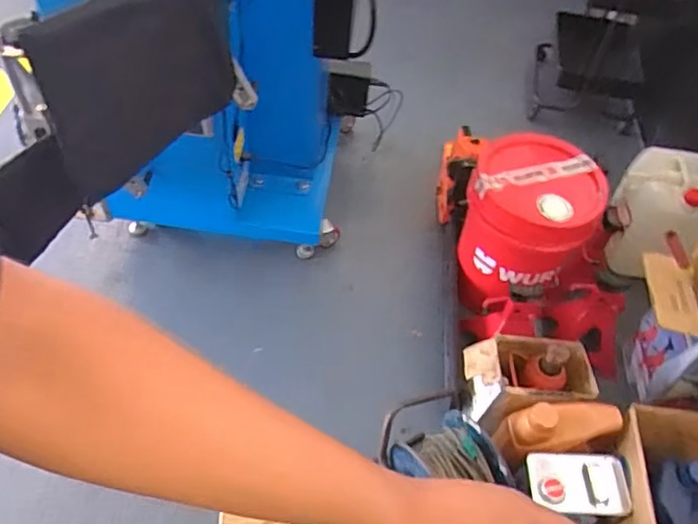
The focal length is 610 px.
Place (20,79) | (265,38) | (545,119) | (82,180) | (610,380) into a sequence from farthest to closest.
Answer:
(545,119), (610,380), (265,38), (20,79), (82,180)

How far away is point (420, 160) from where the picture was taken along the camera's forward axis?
5.996 feet

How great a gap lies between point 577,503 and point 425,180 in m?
0.98

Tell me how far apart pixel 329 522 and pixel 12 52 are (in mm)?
1050

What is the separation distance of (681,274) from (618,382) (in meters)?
0.40

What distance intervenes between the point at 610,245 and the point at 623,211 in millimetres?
115

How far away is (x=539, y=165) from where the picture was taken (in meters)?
1.38

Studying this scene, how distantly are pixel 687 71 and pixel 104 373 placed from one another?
2029 millimetres

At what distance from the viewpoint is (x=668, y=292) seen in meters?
1.21

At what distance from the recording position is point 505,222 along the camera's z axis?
135.4cm

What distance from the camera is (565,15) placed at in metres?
2.10

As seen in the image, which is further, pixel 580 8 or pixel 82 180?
pixel 580 8

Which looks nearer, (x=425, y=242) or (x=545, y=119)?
(x=425, y=242)

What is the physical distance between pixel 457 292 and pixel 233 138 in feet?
2.20

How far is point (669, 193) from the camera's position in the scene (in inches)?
59.68

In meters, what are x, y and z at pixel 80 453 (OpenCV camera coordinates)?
(-0.137, 0.097, 0.311)

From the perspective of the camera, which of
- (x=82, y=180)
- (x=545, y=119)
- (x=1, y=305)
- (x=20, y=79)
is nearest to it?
(x=1, y=305)

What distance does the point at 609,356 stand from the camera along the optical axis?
1.53 metres

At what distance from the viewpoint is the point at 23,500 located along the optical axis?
3.941 feet

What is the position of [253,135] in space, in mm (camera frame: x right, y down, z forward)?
(-239, -318, 1544)

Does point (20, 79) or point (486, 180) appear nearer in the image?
point (20, 79)

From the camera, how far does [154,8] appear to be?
0.92m

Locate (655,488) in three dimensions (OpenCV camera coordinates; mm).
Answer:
(538, 398, 1074)
